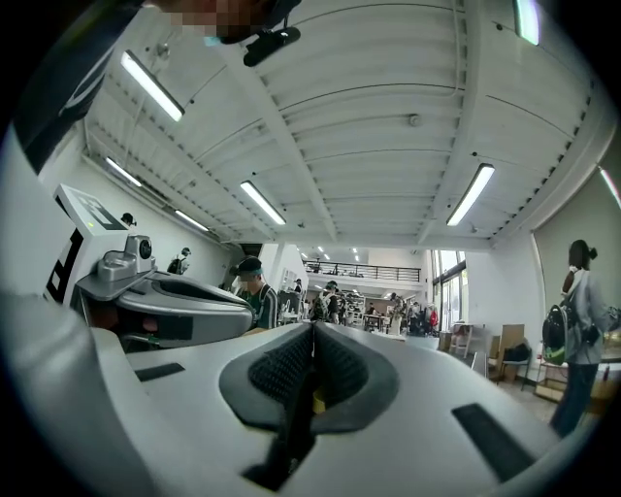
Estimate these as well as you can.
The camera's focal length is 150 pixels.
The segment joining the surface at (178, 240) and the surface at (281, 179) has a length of 4.4 m.
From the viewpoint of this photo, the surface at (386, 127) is 1.3 m away.
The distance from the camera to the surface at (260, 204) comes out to 2.6 m.
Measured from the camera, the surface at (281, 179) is 2.4 m away.
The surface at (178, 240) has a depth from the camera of 3.9 m.
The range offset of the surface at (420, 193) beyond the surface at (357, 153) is 0.3 m.
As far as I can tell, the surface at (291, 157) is 1.8 m from the camera.
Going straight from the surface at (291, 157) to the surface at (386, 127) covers 1.2 m.
